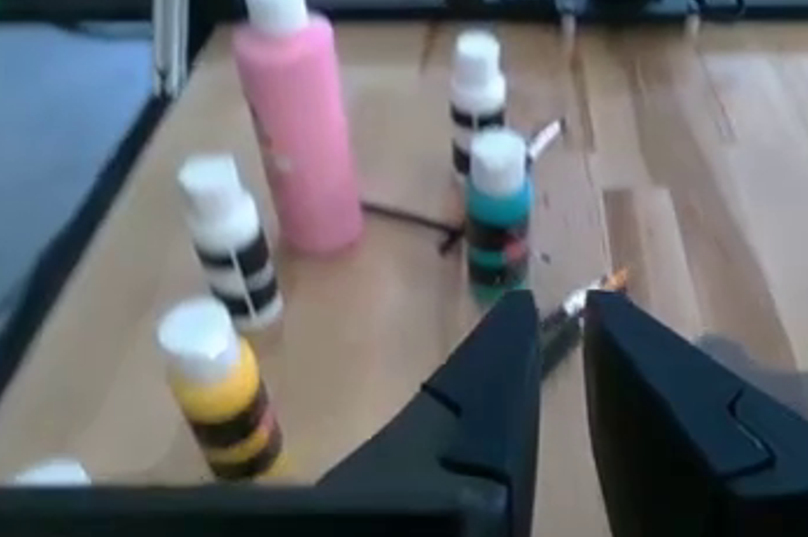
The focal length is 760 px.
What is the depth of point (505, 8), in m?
0.662
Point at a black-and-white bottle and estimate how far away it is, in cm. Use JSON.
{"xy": [479, 92], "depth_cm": 45.0}
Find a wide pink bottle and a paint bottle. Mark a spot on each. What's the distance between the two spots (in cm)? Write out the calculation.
Wide pink bottle: pixel (283, 43), depth ≈ 36.9 cm
Paint bottle: pixel (232, 248), depth ≈ 37.2 cm
Offset in the image plane ≈ 10.4 cm
Depth offset = 37.2 - 36.9 = 0.3 cm
Straight-line distance = √(offset in the image plane² + depth offset²) = √(10.4² + 0.3²) = 10.4 cm
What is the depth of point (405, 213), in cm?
47.7
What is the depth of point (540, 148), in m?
0.530
